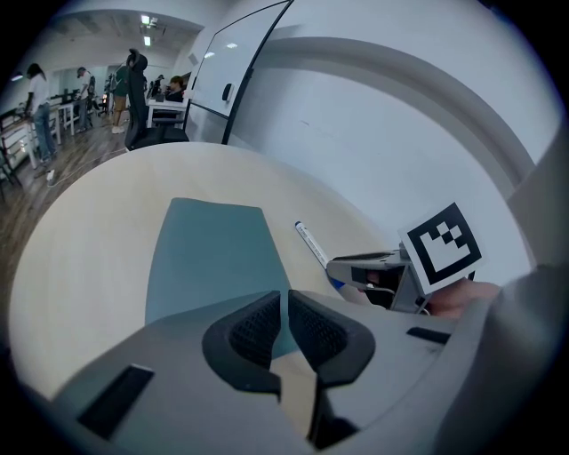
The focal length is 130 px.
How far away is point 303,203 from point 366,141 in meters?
0.53

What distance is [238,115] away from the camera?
105.1 centimetres

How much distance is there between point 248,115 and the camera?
975 mm

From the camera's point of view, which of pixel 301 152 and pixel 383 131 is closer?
pixel 383 131

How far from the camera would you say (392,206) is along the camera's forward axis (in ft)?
1.82

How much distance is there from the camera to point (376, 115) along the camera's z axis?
47.5 cm

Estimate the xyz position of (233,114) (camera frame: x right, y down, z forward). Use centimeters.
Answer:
(-30.4, -67.2, 63.8)

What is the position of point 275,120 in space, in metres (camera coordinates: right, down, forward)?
(-0.067, -0.777, 0.835)

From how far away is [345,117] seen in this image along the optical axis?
0.57m

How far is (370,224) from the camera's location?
567 millimetres

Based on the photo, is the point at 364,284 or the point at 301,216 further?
the point at 301,216

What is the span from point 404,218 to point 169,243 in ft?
2.71

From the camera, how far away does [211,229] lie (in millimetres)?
169

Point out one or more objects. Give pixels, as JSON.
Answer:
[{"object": "notebook", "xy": [209, 259]}]

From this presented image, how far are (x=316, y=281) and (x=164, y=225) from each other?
23.5 cm

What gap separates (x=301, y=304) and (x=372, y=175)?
2.377ft

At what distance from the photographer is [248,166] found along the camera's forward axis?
0.42 metres

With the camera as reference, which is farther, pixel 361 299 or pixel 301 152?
pixel 301 152
